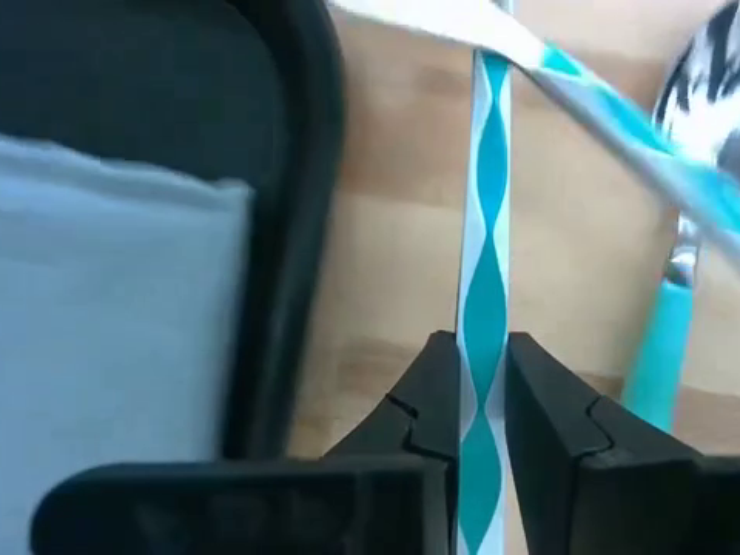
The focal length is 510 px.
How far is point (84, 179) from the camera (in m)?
0.145
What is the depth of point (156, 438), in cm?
15.3
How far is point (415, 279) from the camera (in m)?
0.158
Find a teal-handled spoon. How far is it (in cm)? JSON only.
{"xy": [725, 105], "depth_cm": 13.9}
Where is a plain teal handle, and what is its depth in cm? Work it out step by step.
Location: (652, 383)
Edge pixels: (639, 350), (681, 359)
Apparent span = √((681 − 639)² + (359 − 350)²) = 43 px
Real span ≈ 1.2 cm
Depth = focal length × real span ÷ apparent span = 510 × 1.2 ÷ 43 = 14.2 cm
